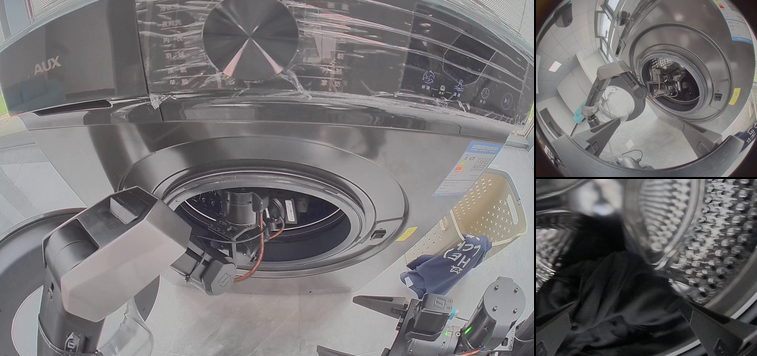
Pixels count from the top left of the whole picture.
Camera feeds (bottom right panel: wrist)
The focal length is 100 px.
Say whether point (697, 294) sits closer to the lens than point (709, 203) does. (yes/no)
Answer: No.
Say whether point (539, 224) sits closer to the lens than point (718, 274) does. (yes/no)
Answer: Yes.
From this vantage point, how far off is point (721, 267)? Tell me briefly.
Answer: That's 9.4in.
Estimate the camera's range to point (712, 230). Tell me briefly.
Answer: Its depth is about 9.1in.
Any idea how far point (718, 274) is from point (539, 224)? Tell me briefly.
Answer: Roughly 16.6in in a straight line.
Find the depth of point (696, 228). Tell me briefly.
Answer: Depth: 10.3in.
